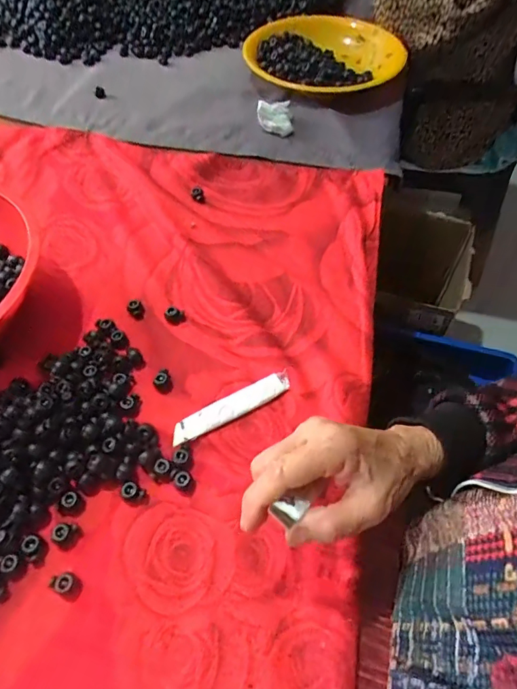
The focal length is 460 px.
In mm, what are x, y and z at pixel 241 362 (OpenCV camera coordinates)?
(-16, 17, 428)

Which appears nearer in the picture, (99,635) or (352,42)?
(99,635)

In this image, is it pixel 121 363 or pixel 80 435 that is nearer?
pixel 80 435

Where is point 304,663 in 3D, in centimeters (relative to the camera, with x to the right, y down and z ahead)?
(3.0, 21.0, 30.2)

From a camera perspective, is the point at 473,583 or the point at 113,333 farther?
the point at 113,333

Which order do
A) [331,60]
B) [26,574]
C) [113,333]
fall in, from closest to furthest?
[26,574]
[113,333]
[331,60]

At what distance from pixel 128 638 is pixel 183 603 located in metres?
0.041

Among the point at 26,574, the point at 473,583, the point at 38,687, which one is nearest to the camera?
the point at 473,583

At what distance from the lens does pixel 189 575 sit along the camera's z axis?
1.099 ft

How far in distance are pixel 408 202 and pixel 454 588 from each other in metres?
0.949

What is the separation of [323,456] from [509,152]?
0.869 meters

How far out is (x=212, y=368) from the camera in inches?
16.76

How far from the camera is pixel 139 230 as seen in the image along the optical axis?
518 millimetres

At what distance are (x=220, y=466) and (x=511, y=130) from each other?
822 millimetres

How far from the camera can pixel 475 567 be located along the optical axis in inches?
9.75

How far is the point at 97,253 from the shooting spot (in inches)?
19.94

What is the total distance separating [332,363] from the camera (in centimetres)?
42.4

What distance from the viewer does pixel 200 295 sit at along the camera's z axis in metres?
0.467

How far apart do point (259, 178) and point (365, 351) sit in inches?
10.93

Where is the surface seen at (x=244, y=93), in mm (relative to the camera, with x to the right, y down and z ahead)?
(-20, -375, 690)

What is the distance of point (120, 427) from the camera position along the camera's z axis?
0.382 m

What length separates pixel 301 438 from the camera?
11.47 inches

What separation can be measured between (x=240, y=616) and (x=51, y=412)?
0.695 ft
